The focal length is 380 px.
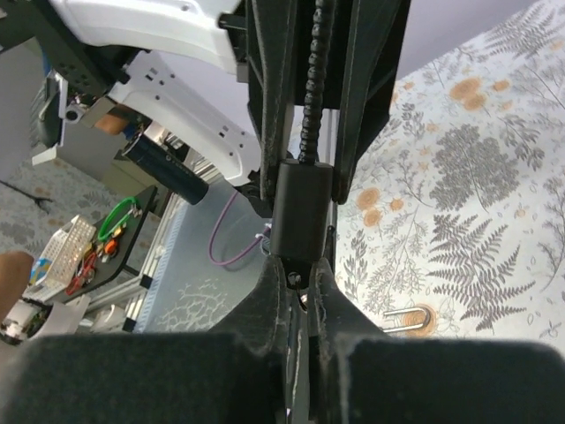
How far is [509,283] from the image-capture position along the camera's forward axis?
0.36 m

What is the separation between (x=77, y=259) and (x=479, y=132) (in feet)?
4.69

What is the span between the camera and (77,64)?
0.40m

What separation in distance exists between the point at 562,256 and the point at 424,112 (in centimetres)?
32.1

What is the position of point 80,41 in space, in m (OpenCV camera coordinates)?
(-0.199, -0.168, 0.388)

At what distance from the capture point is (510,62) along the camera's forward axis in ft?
1.73

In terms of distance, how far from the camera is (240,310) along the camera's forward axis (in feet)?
0.29

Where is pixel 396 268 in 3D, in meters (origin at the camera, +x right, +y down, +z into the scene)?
(0.141, 0.070, 0.462)

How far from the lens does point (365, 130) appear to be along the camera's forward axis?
17.4 centimetres

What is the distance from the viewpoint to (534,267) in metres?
0.35

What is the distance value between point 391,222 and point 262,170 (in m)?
0.41

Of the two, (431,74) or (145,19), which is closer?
(145,19)

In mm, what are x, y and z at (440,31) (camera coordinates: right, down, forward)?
(283, -322, 666)

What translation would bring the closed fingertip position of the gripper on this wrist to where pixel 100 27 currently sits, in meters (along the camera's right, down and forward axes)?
(-0.175, -0.190, 0.212)

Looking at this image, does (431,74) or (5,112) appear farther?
(5,112)

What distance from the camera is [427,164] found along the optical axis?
52.3cm

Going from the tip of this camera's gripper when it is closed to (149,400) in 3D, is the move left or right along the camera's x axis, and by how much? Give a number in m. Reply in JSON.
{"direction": "left", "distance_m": 0.018}

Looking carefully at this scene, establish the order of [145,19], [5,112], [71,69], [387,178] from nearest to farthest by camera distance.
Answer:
[145,19] < [71,69] < [387,178] < [5,112]

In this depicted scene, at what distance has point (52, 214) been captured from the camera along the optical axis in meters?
2.09

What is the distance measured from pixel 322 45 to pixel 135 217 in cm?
129.1

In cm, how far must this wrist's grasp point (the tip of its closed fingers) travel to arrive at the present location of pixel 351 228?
41.7

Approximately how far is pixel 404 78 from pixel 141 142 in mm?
583

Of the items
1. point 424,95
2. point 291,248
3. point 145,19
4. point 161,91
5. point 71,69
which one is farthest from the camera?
point 424,95

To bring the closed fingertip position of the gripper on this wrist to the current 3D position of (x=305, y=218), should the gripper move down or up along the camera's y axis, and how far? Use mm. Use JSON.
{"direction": "up", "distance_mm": 18}

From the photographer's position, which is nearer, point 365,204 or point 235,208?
point 365,204

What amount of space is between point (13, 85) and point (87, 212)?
80.2cm

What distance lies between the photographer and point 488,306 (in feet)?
1.19
